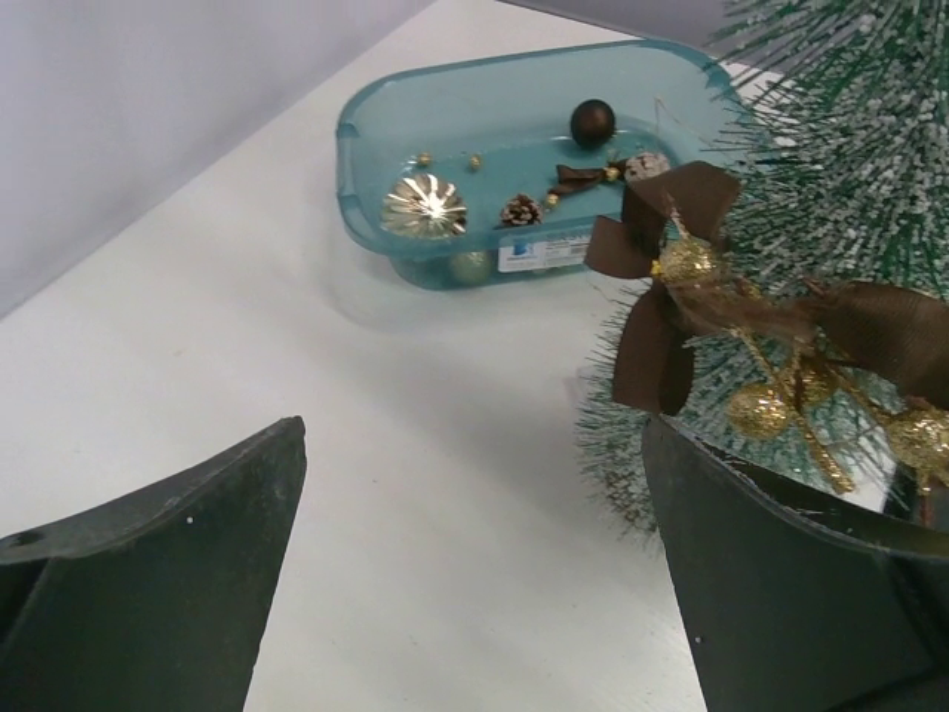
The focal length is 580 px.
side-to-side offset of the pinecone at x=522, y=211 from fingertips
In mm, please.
right: 42 millimeters

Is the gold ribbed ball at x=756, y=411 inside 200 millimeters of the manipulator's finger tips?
yep

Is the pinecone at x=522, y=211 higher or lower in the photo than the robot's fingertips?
higher

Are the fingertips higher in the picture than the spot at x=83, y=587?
yep

